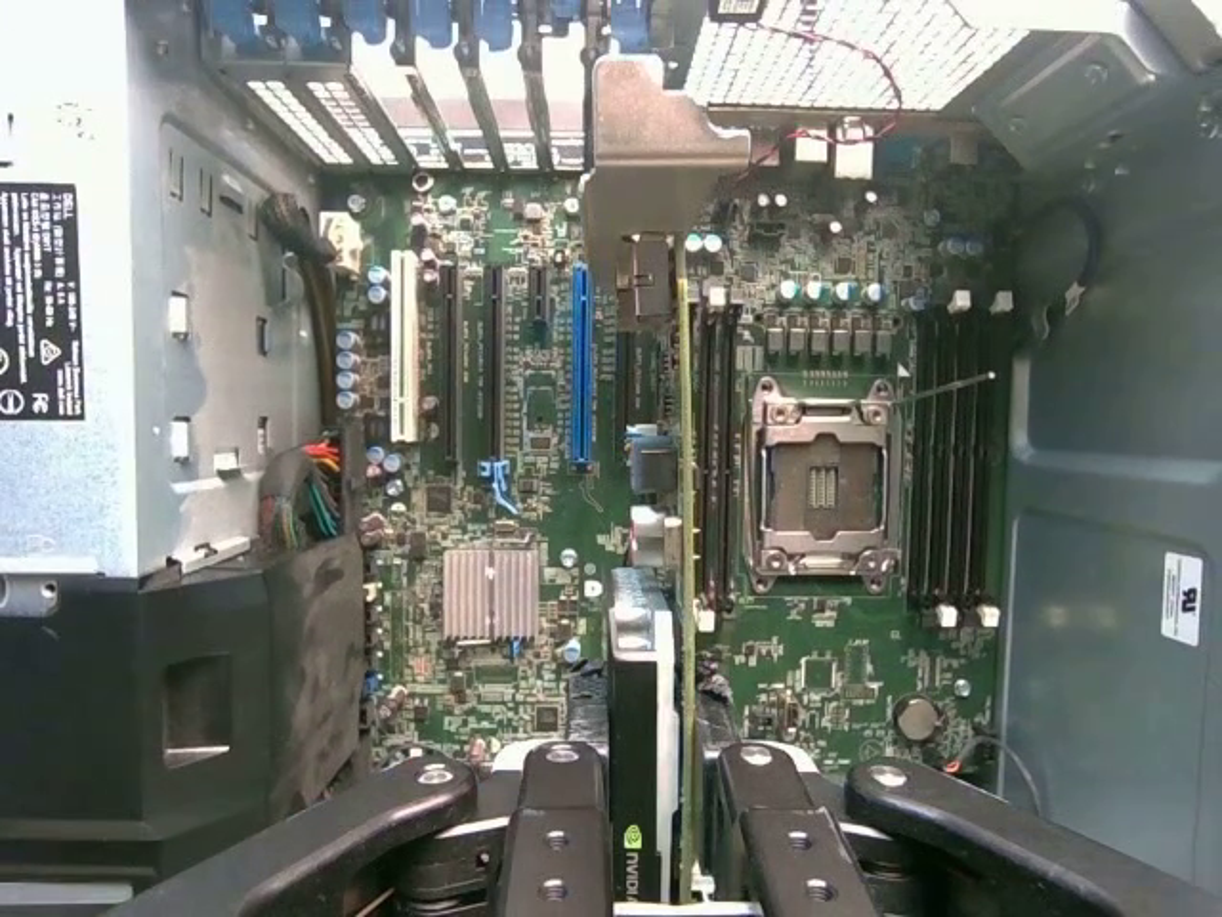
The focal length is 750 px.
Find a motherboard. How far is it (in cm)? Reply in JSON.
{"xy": [842, 688], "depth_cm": 36.8}
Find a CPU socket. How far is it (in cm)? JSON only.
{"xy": [827, 480], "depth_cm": 36.0}
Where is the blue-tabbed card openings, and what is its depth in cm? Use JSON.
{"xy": [480, 29], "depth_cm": 23.1}
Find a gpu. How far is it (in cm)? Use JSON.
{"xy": [646, 700], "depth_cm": 12.1}
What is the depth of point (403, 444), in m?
0.353
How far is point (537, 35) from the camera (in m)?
0.238
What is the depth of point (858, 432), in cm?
35.5
